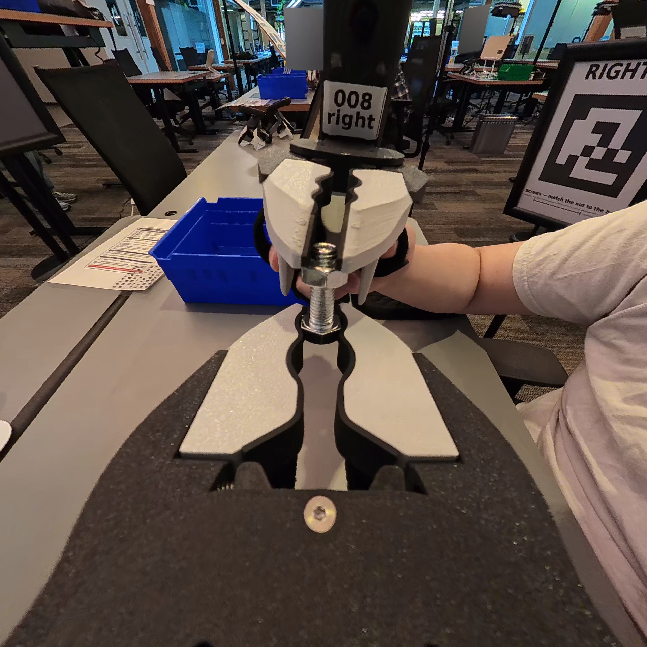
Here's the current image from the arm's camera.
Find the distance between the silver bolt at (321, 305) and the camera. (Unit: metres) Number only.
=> 0.106
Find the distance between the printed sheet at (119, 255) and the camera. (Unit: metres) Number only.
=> 0.569
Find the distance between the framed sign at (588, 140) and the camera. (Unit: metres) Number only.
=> 0.526
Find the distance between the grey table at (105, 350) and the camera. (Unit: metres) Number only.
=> 0.392
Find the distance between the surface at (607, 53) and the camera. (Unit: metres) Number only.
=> 0.463
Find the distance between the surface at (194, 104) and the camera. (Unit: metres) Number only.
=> 4.084
